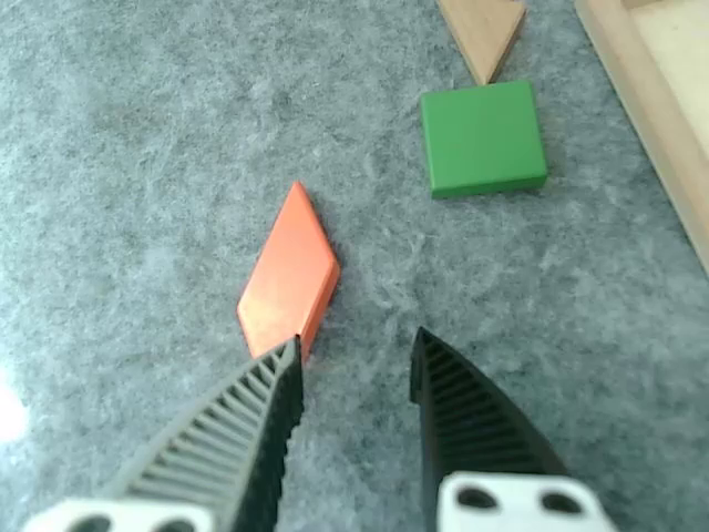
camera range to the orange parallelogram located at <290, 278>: 14.3cm
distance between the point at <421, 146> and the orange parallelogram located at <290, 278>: 5.9cm
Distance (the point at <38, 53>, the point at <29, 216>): 6.9cm
